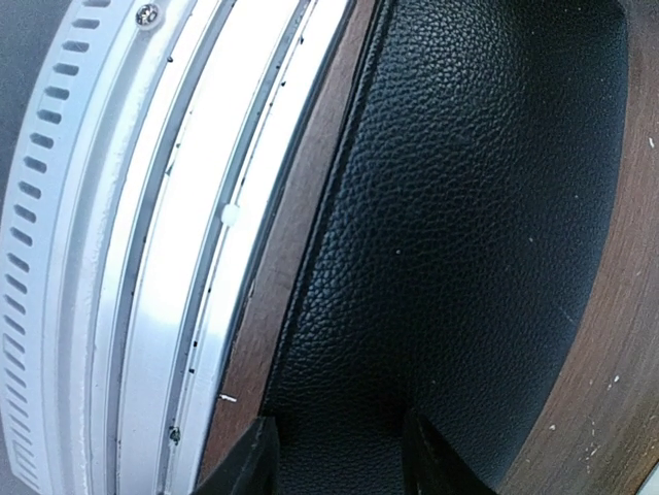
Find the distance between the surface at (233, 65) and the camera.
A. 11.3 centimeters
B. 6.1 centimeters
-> A
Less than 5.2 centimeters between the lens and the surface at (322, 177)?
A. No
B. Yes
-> A
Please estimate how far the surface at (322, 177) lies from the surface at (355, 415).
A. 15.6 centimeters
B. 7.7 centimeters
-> B
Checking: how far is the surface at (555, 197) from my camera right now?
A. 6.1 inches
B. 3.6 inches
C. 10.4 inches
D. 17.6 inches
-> B
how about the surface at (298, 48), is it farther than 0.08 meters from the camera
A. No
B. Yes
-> B
